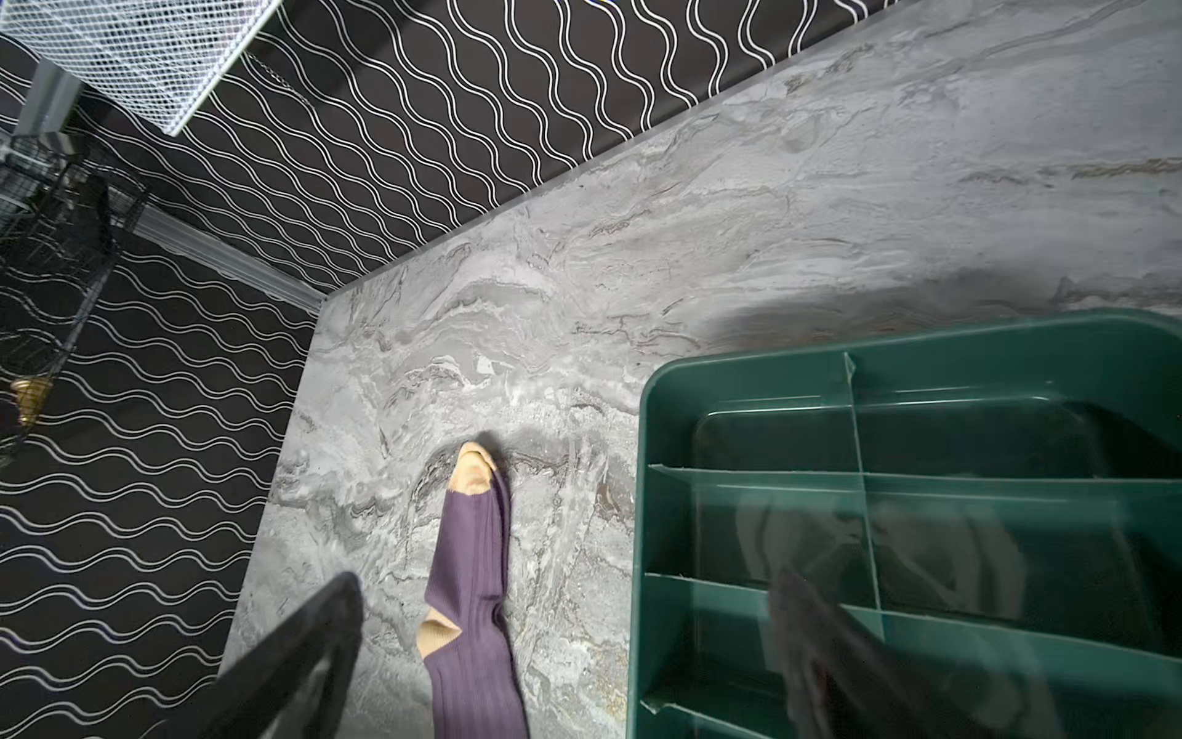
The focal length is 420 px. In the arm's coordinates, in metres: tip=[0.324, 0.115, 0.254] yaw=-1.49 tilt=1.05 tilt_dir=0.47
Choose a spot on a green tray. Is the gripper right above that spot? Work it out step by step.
Green tray: at (1036, 606)
Where the gripper would land: (762, 586)
Gap right in the image ~ 0.129 m
Gap up in the image ~ -0.008 m
Image right, in the arm's axes = (cos(yaw), sin(yaw)) = (cos(-1.49), sin(-1.49)) = (0.081, -0.997)
Image up, in the arm's axes = (-sin(yaw), cos(yaw)) = (0.997, 0.081)
Move = gap right * image right + gap up * image up = 0.129 * (0.081, -0.997) + (-0.008) * (0.997, 0.081) = (0.002, -0.129) m
Target = tip + move = (0.324, 0.115) + (0.002, -0.129) = (0.326, -0.014) m
Distance to move = sqrt(0.002**2 + (-0.129)**2) = 0.129 m
Lined up (within 0.02 m)? 0.129 >= 0.02, so no
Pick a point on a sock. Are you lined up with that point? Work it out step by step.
Sock: at (462, 640)
Where the gripper would land: (762, 586)
Gap right in the image ~ -0.274 m
Gap up in the image ~ -0.043 m
Image right, in the arm's axes = (cos(yaw), sin(yaw)) = (cos(-1.49), sin(-1.49)) = (0.081, -0.997)
Image up, in the arm's axes = (-sin(yaw), cos(yaw)) = (0.997, 0.081)
Move = gap right * image right + gap up * image up = -0.274 * (0.081, -0.997) + (-0.043) * (0.997, 0.081) = (-0.065, 0.270) m
Target = tip + move = (0.324, 0.115) + (-0.065, 0.270) = (0.259, 0.385) m
Distance to move = sqrt((-0.065)**2 + 0.270**2) = 0.278 m
Lined up (within 0.02 m)? 0.278 >= 0.02, so no
